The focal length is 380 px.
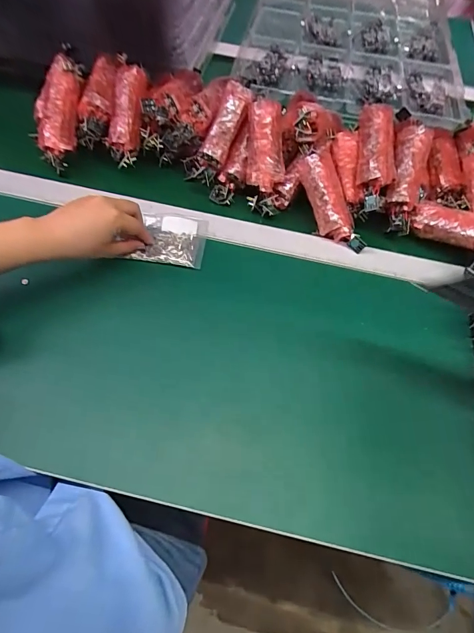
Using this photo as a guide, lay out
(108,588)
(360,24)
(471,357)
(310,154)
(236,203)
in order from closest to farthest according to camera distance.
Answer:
(108,588)
(471,357)
(310,154)
(236,203)
(360,24)

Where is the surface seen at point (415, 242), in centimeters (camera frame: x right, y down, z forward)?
(23.3, -9.7, 49.7)

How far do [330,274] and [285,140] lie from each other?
19.3cm

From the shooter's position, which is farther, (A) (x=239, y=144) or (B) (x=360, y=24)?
(B) (x=360, y=24)

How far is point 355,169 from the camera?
48.0cm

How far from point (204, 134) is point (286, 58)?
0.314 m

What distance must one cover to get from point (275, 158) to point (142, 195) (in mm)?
175

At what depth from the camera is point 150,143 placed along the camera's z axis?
512mm

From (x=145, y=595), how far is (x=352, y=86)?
29.75 inches

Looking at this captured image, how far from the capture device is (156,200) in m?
0.501

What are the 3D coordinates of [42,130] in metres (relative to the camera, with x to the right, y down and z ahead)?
(-0.249, -0.237, 0.489)

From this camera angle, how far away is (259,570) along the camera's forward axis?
3.366 feet

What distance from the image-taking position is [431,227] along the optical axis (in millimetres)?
484

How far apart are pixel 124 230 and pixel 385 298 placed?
304 mm

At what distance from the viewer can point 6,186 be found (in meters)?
0.490

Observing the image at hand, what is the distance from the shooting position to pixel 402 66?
2.275 feet

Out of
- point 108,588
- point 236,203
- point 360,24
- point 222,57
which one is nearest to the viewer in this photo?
point 108,588

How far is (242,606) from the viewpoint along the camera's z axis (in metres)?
0.893

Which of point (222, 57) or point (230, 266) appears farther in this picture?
point (222, 57)

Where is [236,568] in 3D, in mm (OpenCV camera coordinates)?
(-1, 677, 1029)

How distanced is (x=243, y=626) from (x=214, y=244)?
90.3 cm

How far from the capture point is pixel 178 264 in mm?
450

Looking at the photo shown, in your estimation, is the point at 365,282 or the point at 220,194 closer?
the point at 365,282
